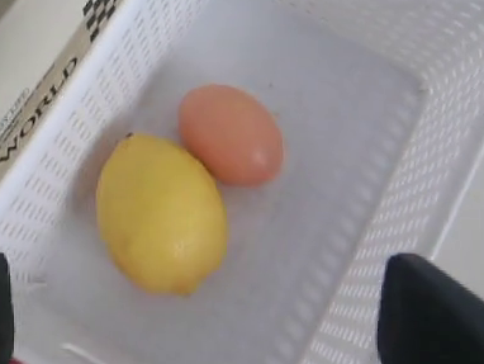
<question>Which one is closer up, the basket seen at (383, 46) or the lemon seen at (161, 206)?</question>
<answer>The lemon.</answer>
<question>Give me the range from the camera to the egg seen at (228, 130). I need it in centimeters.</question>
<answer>That's 28.1 cm.</answer>
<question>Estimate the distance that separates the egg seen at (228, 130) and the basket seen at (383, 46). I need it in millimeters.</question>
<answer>I'd say 97 mm.</answer>
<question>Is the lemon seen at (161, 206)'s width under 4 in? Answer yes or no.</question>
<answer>yes</answer>
